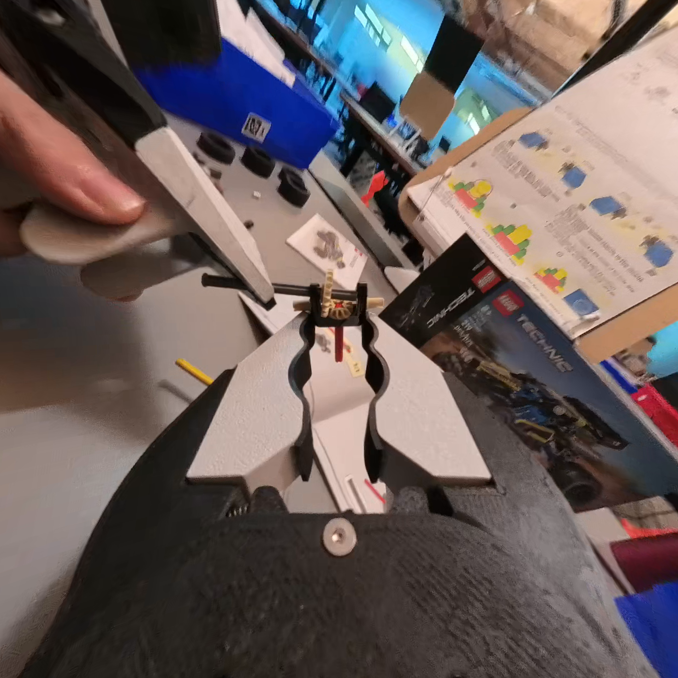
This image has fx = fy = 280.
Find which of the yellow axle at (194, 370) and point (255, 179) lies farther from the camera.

That's point (255, 179).

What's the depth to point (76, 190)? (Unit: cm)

Maybe 8.6 centimetres.

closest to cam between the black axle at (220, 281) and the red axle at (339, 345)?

It's the black axle.

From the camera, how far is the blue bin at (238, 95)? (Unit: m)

I'd say 0.375 metres.

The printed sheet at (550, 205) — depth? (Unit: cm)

Somewhere near 36.4 centimetres.

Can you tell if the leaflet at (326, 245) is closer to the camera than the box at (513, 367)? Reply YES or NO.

NO

